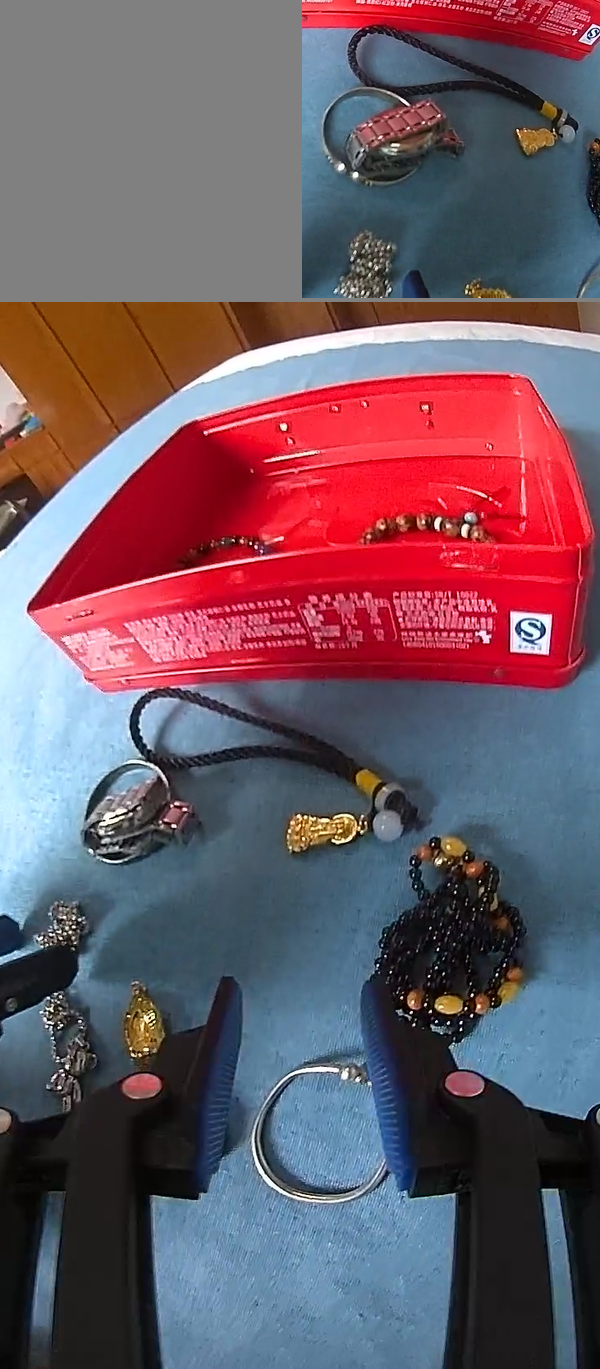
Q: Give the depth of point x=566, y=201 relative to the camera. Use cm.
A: Around 17.9 centimetres.
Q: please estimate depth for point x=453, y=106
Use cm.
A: Point x=453, y=106 sits about 17.6 centimetres away.
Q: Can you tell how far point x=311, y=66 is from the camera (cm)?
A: It's about 15.4 centimetres away.
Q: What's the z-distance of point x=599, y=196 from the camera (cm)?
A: Point x=599, y=196 sits about 18.4 centimetres away.
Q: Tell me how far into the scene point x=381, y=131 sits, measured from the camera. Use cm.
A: Somewhere near 13.4 centimetres.
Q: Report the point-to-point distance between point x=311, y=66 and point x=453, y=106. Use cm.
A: roughly 7.4 centimetres
